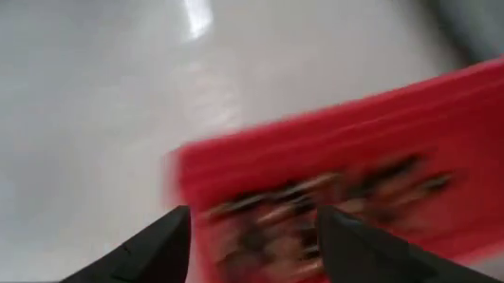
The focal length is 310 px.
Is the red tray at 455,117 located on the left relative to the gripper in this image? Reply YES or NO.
NO
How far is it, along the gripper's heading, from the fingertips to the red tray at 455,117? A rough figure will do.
Approx. 0.15 metres.
